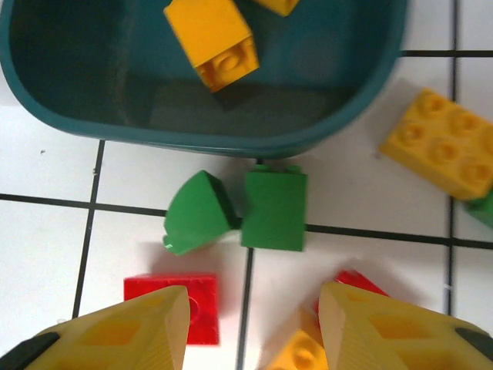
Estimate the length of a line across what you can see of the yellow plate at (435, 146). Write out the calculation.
Physical span: about 3.5 cm
Edge pixels: (428, 179), (469, 111)
Span in the image = sqrt((469 - 428)^2 + (179 - 111)^2) = 79 px
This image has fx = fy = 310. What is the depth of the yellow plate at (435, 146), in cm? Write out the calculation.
Depth = focal length * physical span / span in the image = 310 * 3.5 / 79 = 13.7 cm
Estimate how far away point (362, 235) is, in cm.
15.7
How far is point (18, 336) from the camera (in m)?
0.181
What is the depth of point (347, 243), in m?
0.158
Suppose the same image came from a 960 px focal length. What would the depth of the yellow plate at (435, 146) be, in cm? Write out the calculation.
Depth = focal length * physical span / span in the image = 960 * 3.5 / 79 = 42.5 cm
